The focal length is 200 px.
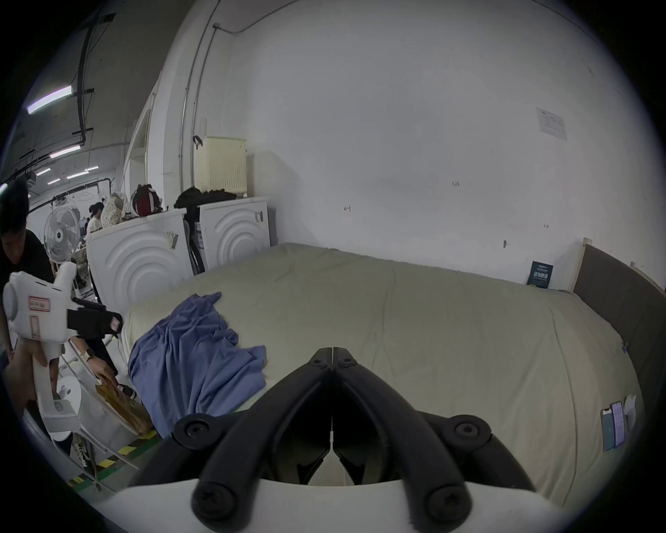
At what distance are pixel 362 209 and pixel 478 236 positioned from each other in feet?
2.329

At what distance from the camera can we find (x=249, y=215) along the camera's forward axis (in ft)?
4.032

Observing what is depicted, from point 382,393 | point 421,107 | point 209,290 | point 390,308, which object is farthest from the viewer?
point 421,107

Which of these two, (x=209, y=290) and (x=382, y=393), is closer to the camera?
(x=382, y=393)

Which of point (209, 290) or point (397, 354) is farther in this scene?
point (209, 290)

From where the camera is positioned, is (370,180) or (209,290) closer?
(209,290)

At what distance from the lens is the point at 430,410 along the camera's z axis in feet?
0.891

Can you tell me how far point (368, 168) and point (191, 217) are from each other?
106.4cm

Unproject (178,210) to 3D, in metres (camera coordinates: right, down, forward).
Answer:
(-0.793, -0.290, 0.782)

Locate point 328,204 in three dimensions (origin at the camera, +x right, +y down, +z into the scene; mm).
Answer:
(-33, -416, 1280)

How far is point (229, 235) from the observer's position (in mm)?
1116

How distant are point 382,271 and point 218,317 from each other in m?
0.694

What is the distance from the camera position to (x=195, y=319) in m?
0.493

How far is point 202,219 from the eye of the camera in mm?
917

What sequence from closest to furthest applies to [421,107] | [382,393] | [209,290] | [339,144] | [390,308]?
[382,393]
[390,308]
[209,290]
[421,107]
[339,144]

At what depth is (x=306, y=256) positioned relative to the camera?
42.63 inches

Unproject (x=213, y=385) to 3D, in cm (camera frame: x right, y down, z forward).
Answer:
(-23.7, 23.4, 29.7)

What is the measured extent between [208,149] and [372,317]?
1.450 m

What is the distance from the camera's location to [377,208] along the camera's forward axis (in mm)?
1129

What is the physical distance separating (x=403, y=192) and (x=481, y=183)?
18.17 inches

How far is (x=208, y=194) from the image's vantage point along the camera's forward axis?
1.004m

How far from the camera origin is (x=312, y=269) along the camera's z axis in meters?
0.903

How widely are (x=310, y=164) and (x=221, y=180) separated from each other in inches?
26.26
